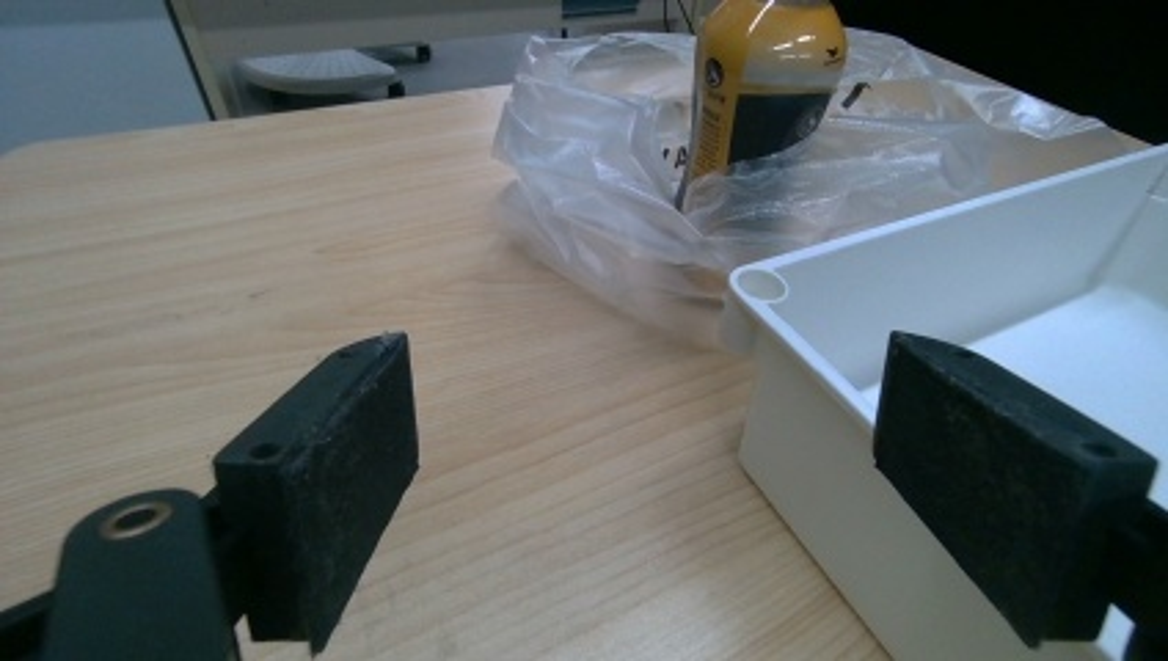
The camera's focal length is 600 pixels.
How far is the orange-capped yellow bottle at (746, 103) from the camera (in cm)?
23.7
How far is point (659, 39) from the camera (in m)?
0.354
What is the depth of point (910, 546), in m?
0.161
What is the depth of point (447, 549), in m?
0.201
